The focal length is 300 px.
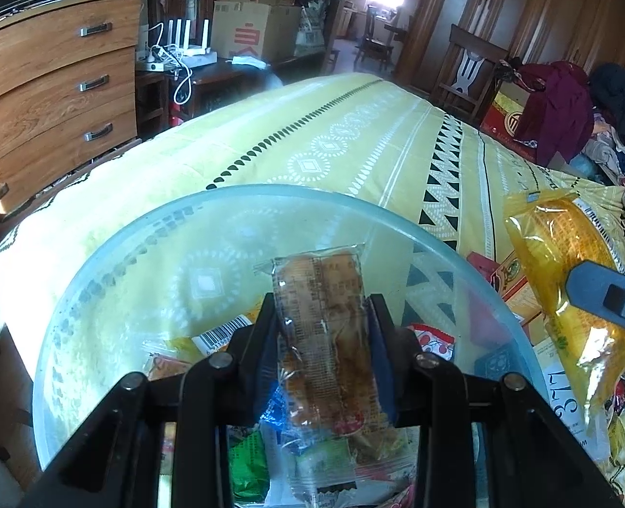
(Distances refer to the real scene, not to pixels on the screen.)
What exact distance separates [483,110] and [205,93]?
5.032ft

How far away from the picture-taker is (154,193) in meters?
0.36

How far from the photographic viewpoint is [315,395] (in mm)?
101

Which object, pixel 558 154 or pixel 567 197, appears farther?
pixel 558 154

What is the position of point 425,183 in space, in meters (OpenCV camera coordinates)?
(0.234, -0.144, 0.577)

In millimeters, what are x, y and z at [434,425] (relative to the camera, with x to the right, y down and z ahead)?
(27, 39, 54)

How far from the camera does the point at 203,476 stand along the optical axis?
1.72 inches

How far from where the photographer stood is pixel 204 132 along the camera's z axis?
0.48 meters

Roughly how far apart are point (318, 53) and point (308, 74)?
16.9 centimetres

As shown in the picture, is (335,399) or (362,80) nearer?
(335,399)

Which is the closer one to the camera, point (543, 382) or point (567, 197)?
point (567, 197)

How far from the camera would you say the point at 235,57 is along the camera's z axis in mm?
1187

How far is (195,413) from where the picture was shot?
0.06 meters

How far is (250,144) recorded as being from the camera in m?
0.49

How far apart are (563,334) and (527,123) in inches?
67.51

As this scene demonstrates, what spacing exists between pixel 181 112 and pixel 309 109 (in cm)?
69.7

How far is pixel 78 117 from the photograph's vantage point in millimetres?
644

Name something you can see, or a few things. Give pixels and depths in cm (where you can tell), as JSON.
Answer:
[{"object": "clear glass bowl", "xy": [140, 264]}, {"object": "clear-wrapped brown pastry bar", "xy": [324, 312]}, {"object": "yellow patterned bedspread", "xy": [349, 142], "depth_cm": 59.6}]
